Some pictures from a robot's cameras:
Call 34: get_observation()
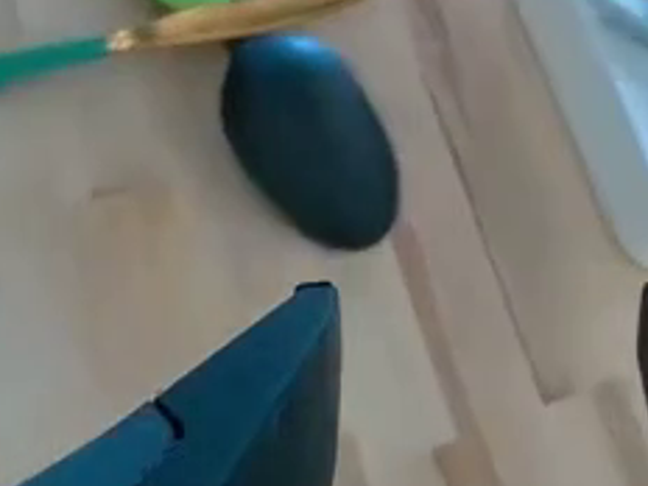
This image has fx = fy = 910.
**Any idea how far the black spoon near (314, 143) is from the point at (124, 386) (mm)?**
127 mm

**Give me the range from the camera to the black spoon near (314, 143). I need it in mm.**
400 mm

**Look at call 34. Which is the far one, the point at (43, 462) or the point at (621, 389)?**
the point at (621, 389)

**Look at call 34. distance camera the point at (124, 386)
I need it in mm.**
376 mm

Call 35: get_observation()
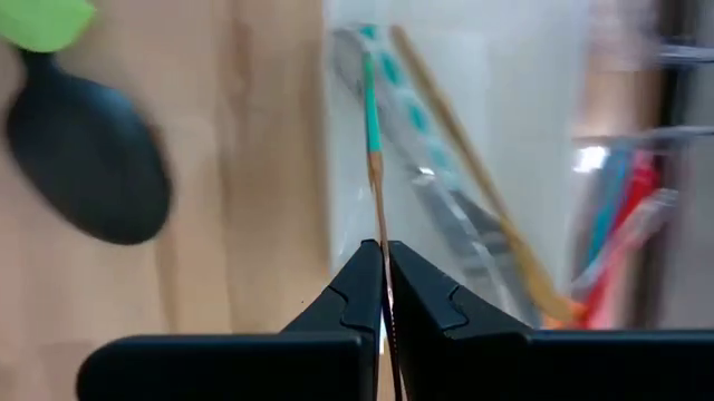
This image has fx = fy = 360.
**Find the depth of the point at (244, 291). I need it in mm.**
253 mm

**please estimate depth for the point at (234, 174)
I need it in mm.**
239 mm

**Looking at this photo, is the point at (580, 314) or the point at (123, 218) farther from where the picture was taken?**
the point at (580, 314)

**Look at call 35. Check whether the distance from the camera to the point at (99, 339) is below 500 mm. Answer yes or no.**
yes

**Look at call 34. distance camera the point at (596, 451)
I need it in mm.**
408 mm

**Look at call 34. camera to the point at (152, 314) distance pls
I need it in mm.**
386 mm

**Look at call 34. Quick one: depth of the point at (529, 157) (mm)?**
444 mm

